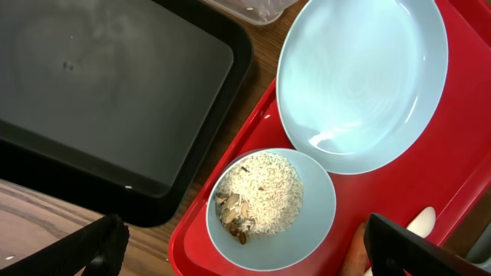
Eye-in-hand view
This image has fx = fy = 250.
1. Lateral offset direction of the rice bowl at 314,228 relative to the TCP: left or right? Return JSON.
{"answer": "right"}
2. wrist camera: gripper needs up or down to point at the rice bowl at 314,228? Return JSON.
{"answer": "down"}
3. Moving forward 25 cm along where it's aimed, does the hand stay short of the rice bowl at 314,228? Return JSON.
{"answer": false}
